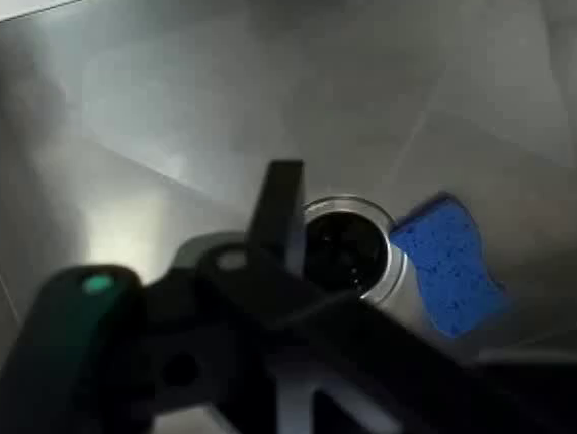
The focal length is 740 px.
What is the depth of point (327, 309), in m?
0.096
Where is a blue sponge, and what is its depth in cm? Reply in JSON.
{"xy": [435, 235], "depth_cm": 65.6}
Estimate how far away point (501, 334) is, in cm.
70.3
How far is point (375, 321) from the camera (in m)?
0.093
